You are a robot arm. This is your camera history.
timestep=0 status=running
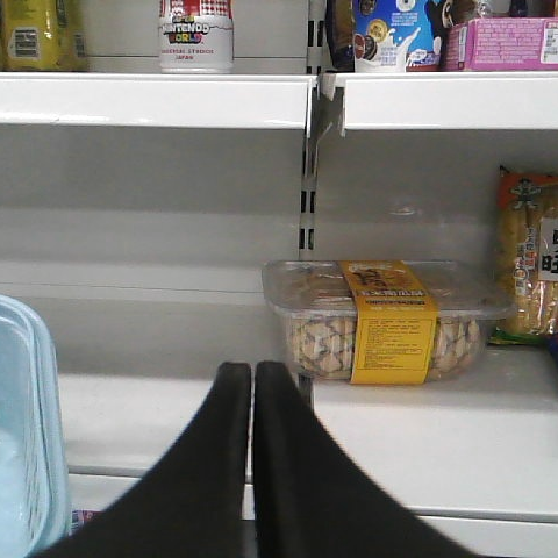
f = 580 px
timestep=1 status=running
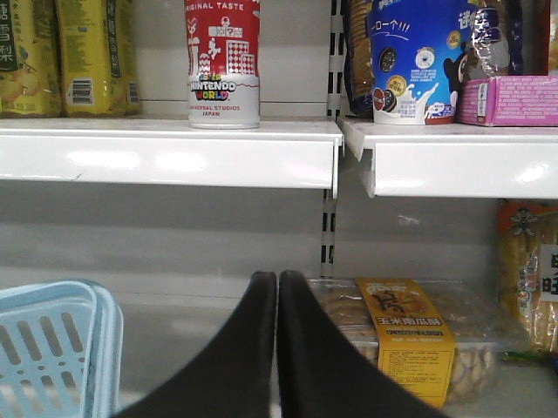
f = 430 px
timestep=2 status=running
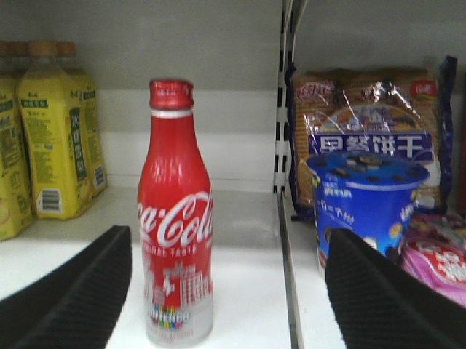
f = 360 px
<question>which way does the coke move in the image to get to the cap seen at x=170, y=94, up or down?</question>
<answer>up</answer>
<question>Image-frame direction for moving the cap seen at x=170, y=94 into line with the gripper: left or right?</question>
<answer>right</answer>
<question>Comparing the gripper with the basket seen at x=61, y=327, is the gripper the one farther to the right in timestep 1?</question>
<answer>yes</answer>
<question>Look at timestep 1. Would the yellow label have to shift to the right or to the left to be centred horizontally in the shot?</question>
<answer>left</answer>
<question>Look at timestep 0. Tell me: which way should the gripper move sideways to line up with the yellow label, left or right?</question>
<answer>right</answer>
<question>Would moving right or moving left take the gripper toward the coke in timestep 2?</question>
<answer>left</answer>
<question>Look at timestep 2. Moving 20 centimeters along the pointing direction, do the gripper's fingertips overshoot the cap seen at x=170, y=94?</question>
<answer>yes</answer>
